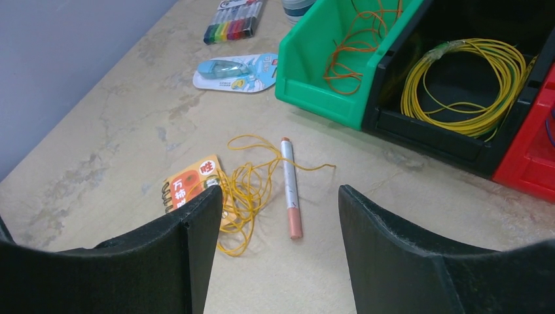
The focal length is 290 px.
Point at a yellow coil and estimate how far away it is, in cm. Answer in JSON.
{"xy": [465, 86], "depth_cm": 30.6}
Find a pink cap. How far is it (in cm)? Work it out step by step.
Pixel: (294, 224)
Opposite edges: (293, 208), (296, 239)
Apparent size = √((296 - 293)² + (239 - 208)²) = 31 px
Real size ≈ 3.2 cm
Distance from the camera = focal length × real size / apparent size = 290 × 3.2 / 31 = 29.9 cm
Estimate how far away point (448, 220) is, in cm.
25.1
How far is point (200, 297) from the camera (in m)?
0.109
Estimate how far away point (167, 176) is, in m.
0.395
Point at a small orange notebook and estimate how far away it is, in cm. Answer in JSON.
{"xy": [189, 185], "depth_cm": 35.7}
